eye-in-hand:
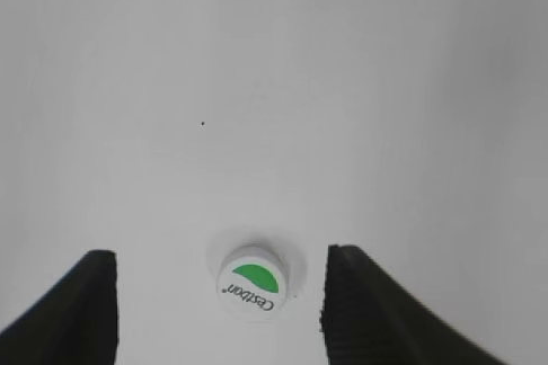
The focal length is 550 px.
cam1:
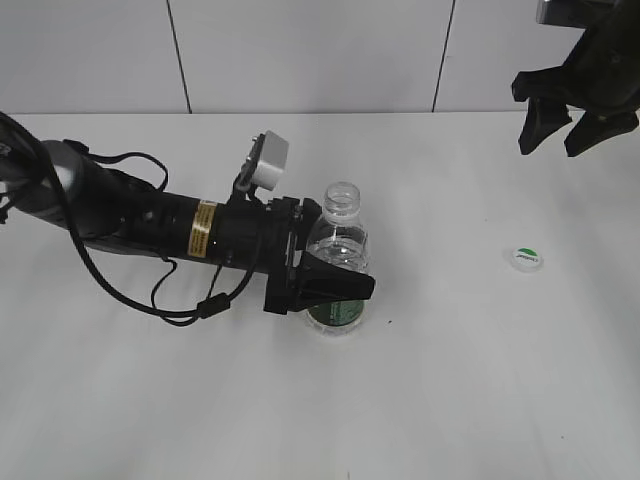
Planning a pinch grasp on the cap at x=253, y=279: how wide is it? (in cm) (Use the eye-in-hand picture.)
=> 3.0 centimeters
